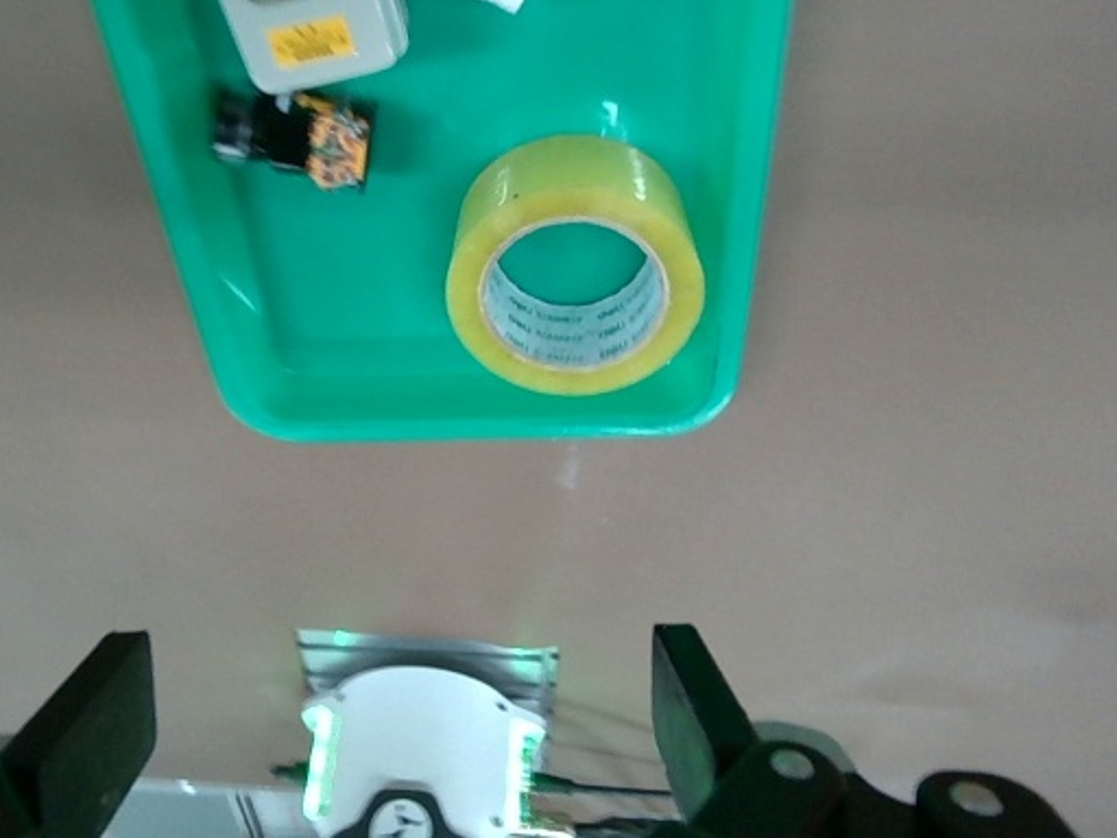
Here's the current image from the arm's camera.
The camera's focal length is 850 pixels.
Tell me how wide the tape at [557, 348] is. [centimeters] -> Looks like 10.4 cm.
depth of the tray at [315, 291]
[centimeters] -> 43.4 cm.
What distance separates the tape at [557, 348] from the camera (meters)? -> 0.402 m from the camera.
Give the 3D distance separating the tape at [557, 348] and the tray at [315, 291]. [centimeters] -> Roughly 12.8 cm in a straight line.
